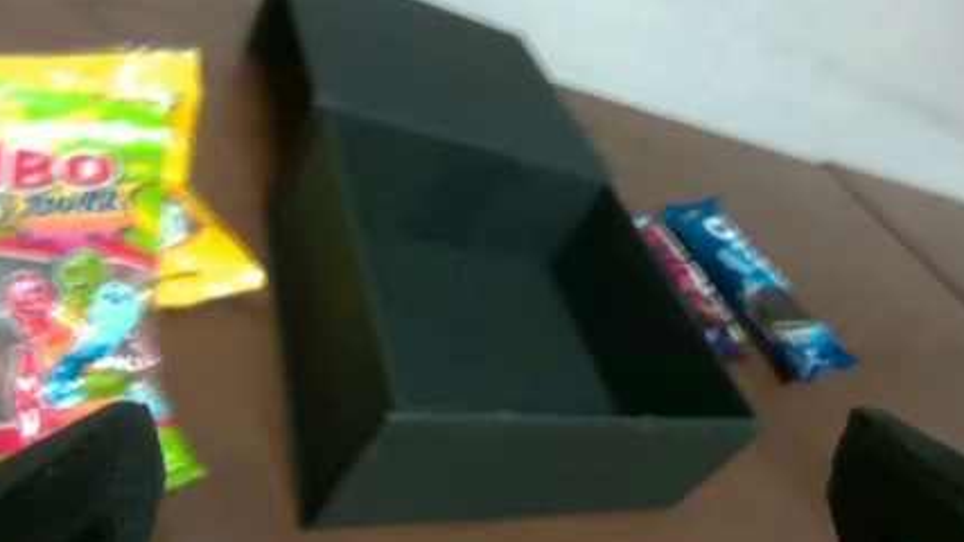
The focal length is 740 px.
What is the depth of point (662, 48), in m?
0.868
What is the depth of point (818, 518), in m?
0.440
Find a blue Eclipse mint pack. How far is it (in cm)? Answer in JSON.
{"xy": [798, 342], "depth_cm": 53.9}
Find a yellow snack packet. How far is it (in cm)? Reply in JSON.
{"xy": [211, 269], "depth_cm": 32.7}
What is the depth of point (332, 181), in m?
0.326
